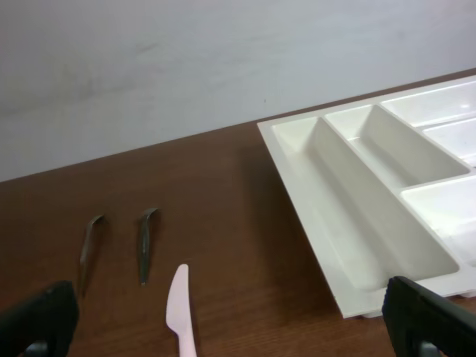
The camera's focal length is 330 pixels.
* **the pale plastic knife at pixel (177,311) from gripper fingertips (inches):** 8.6
